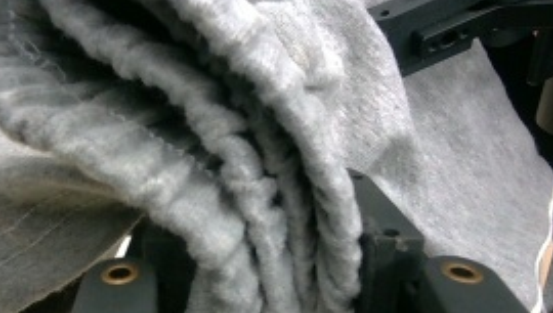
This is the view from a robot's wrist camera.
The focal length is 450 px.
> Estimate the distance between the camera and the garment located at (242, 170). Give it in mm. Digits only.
73
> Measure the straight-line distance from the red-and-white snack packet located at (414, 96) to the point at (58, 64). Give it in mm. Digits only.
can't see any red-and-white snack packet
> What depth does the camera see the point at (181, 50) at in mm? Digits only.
72
